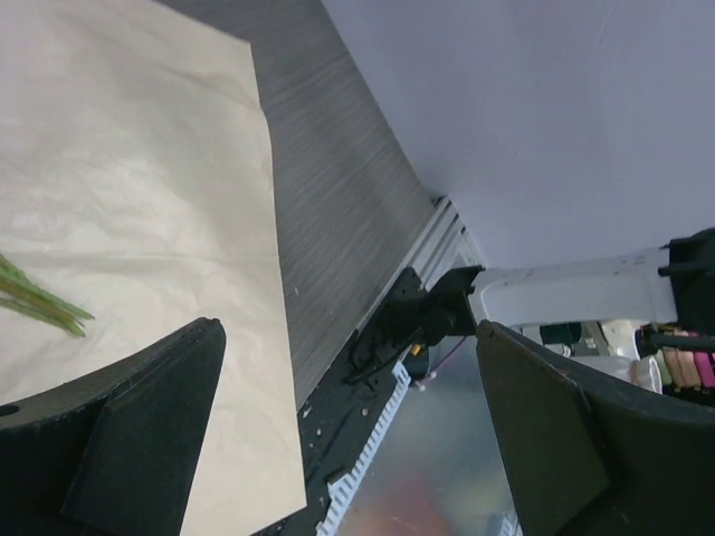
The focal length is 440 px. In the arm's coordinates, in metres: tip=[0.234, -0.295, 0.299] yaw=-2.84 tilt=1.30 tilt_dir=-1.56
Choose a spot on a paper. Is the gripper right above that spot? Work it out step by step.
Paper: pixel (137, 212)
Going straight down, the gripper lands at: (87, 370)
Offset right in the picture ≈ 0.019 m
Offset up in the picture ≈ 0.139 m
Picture right, in the arm's axes = (cos(yaw), sin(yaw)) = (cos(-2.84), sin(-2.84)) = (-0.955, -0.297)
Picture up, in the arm's axes = (-sin(yaw), cos(yaw)) = (0.297, -0.955)
Move = offset right · picture right + offset up · picture up = 0.019 · (-0.955, -0.297) + 0.139 · (0.297, -0.955) = (0.023, -0.138) m
Target = tip + move = (0.234, -0.295) + (0.023, -0.138) = (0.257, -0.433) m
Distance to move = √(0.023² + (-0.138)²) = 0.140 m
Lined up (within 0.02 m)? 0.140 ≥ 0.02, so no
